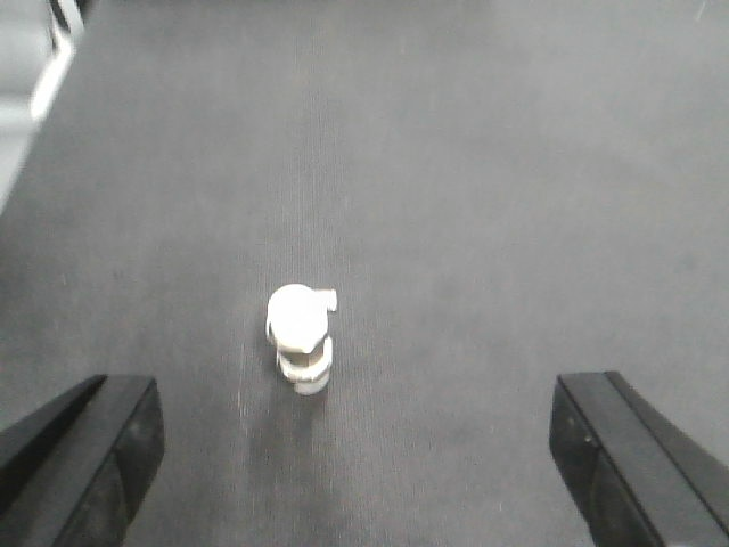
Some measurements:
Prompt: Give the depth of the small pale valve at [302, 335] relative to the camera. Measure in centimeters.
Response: 35.3 cm

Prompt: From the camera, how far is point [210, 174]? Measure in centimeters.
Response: 57.5 cm

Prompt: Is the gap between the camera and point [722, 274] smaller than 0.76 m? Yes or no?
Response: yes

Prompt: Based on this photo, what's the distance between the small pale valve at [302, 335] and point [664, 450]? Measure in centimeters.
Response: 27.8 cm

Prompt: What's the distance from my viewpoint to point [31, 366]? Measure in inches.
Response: 17.5 in

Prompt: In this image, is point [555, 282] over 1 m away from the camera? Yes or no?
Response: no

